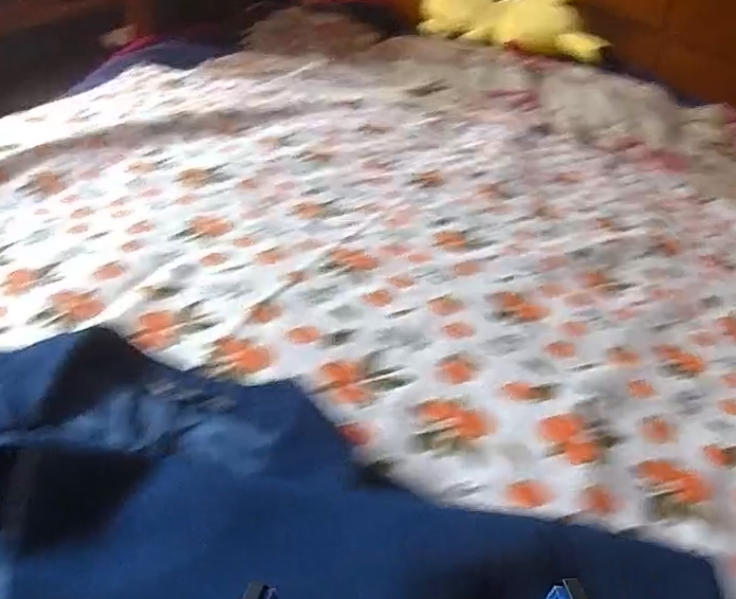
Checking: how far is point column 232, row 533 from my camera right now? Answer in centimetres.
roughly 20.1 cm
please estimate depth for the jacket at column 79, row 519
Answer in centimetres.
roughly 20.1 cm
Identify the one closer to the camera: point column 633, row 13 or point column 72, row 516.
point column 72, row 516
